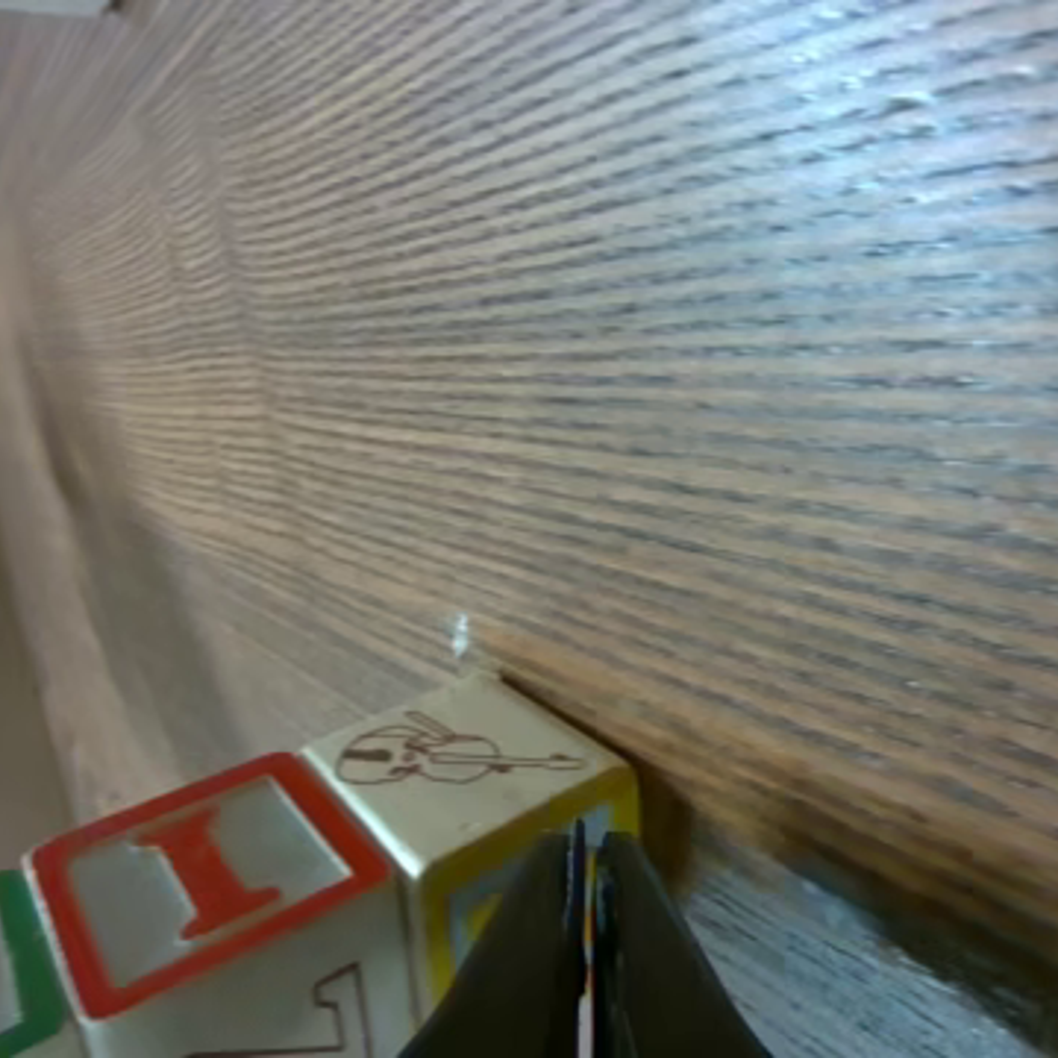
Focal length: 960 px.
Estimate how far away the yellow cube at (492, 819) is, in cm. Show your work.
Actual size ≈ 2.8 cm
Endpoints: (398, 864), (621, 759)
Apparent size = √((621 - 398)² + (864 - 759)²) = 246 px
Depth = focal length · actual size / apparent size = 960 · 2.8 / 246 = 10.9 cm
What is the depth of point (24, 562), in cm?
57.6
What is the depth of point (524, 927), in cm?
7.1
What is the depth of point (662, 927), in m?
0.07
